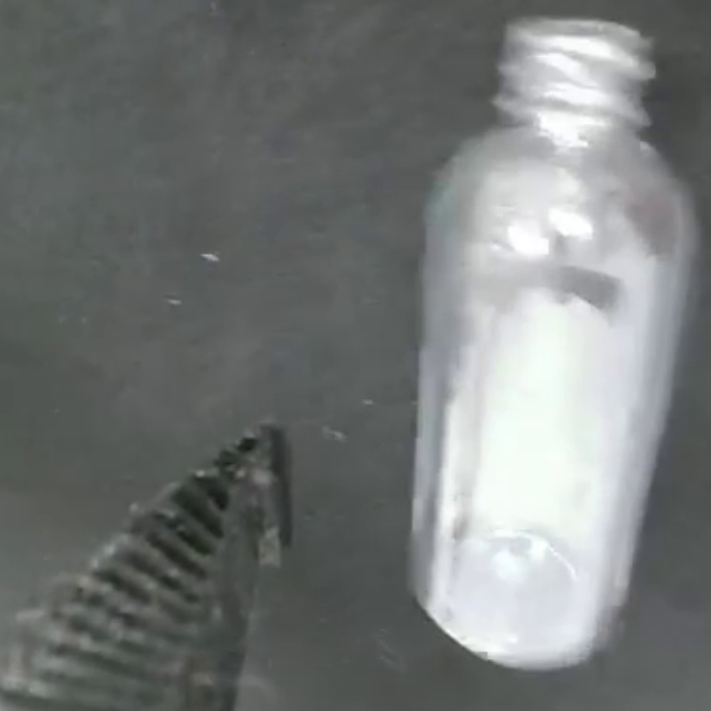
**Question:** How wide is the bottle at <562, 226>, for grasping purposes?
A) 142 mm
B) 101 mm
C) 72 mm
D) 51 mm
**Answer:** D)

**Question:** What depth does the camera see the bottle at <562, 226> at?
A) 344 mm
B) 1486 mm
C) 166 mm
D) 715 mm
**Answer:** C)

